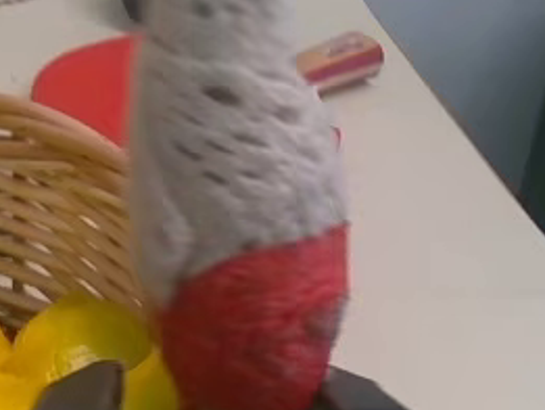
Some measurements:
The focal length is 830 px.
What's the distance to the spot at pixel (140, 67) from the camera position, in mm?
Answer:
About 79 mm
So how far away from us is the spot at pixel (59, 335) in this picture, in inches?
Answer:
About 7.4 in
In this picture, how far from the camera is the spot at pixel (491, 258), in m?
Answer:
About 0.350 m
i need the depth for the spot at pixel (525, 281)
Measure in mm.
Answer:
About 339 mm
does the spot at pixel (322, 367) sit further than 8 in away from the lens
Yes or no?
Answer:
No
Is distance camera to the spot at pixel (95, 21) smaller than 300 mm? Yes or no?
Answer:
No
